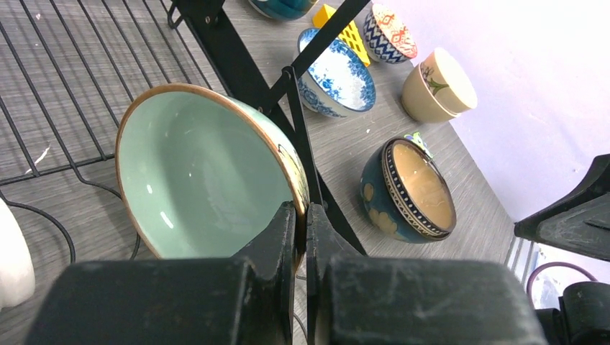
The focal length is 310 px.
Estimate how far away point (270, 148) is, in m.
0.13
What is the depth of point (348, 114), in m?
0.35
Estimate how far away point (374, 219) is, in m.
0.33
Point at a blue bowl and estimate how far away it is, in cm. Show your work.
Position in the image: (407, 201)
Opposite edges: (377, 150), (432, 241)
Apparent size = sqrt((432 - 377)^2 + (241 - 150)^2) = 106 px
Physical size ≈ 10.8 cm
Distance from the camera = focal length * physical size / apparent size = 310 * 10.8 / 106 = 31.6 cm
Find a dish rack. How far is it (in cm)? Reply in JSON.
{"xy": [77, 77], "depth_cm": 23.3}
